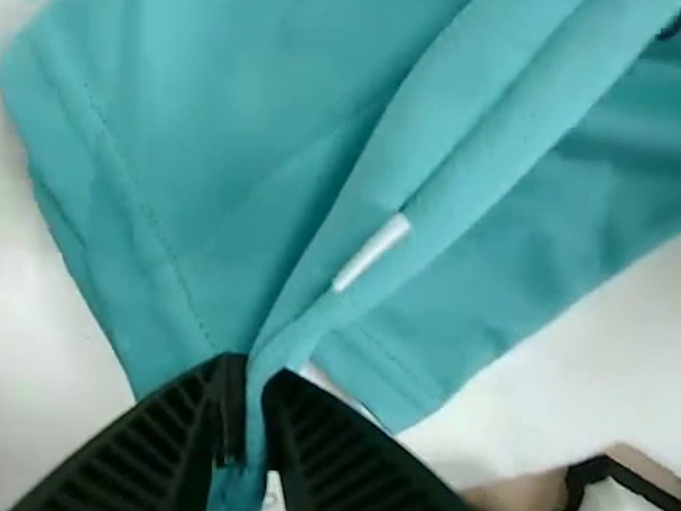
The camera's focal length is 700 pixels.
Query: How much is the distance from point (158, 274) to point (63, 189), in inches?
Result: approx. 1.4 in
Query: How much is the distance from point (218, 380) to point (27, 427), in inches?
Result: approx. 5.7 in
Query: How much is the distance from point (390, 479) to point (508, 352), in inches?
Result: approx. 5.8 in
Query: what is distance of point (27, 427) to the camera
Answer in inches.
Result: approx. 9.1 in
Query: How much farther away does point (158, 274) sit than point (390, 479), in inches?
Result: approx. 3.8 in
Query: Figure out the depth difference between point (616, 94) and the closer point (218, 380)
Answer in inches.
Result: approx. 3.0 in
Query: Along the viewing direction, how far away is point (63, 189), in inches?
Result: approx. 7.4 in
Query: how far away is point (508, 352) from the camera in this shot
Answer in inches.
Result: approx. 9.3 in
